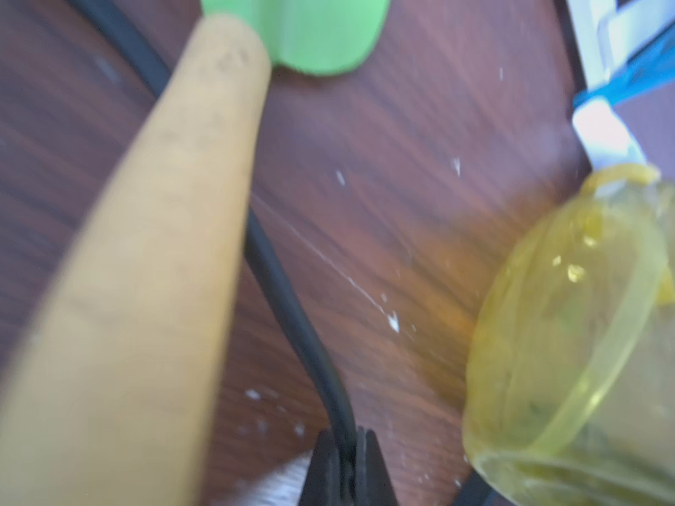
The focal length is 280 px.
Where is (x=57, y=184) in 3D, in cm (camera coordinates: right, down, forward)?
(-6.4, -1.5, 6.7)

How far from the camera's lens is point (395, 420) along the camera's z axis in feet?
0.345

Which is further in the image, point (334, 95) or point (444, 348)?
point (444, 348)

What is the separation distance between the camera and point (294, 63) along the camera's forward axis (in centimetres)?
8.9

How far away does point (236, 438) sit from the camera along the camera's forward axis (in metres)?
0.083

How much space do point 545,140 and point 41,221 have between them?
7.73 inches

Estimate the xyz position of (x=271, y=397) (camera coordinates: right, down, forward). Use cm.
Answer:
(-2.1, 4.3, 8.7)

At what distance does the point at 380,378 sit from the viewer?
10.2cm

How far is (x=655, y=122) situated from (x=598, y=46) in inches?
3.97

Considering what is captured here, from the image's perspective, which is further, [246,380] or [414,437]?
[414,437]

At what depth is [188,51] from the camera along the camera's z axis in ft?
0.247

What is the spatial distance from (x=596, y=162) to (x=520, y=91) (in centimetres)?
6.1

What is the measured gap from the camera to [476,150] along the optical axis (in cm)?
12.4

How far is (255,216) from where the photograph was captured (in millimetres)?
86

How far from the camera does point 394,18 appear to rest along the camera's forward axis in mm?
106

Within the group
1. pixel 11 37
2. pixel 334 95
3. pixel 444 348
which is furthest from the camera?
pixel 444 348

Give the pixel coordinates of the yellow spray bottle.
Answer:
[597,328]
